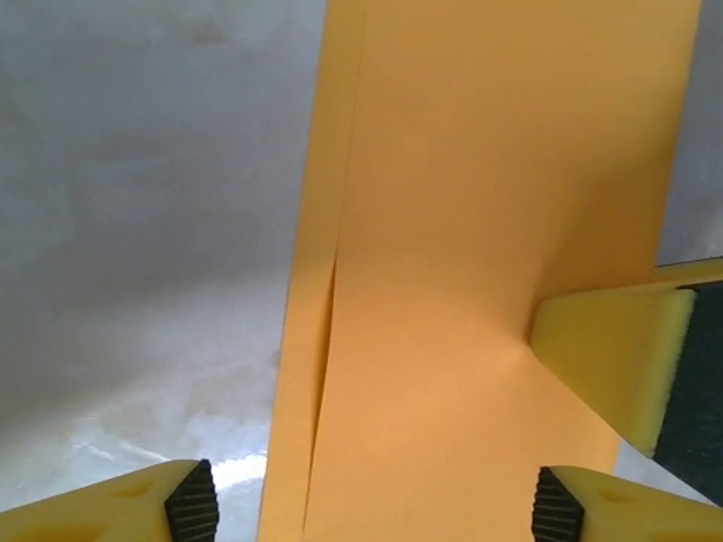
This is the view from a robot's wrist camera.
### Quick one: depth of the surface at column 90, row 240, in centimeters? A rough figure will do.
The surface at column 90, row 240 sits about 11 centimeters away.

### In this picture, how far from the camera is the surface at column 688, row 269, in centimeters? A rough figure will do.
Somewhere near 16 centimeters.

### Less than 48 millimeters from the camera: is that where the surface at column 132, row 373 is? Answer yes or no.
no

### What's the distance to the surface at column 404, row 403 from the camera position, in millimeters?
I'd say 151 millimeters.

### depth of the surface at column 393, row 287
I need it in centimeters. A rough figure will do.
14 centimeters, roughly.

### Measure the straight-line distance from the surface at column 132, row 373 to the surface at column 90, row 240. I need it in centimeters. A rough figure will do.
My estimate is 3 centimeters.

